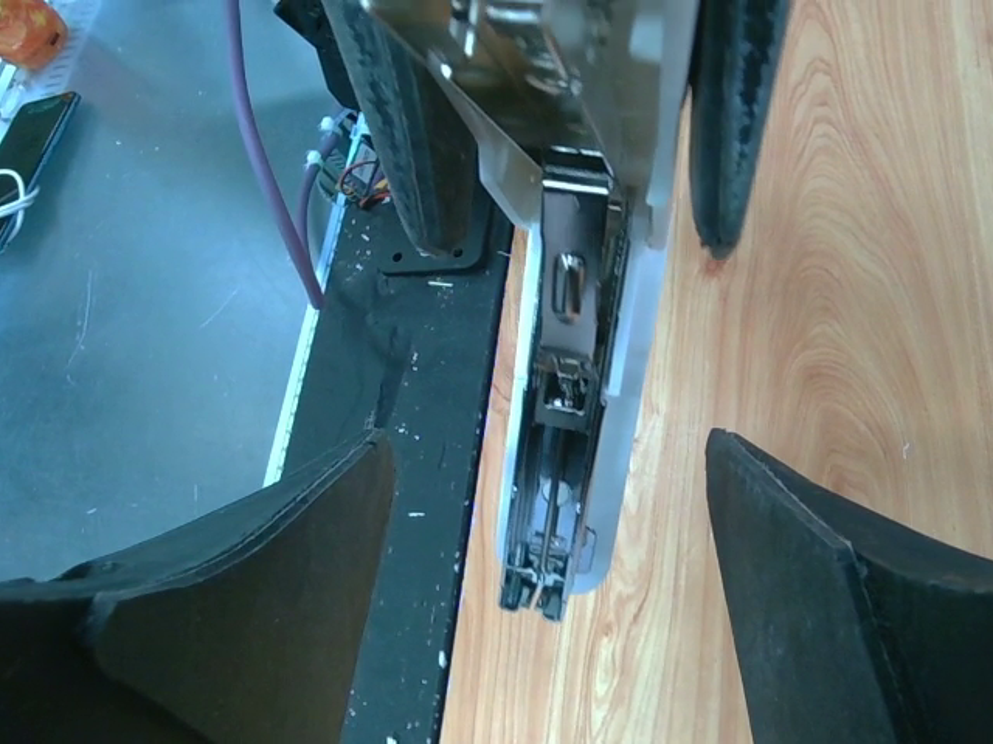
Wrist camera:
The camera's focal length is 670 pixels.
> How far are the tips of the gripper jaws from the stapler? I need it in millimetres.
about 86 millimetres
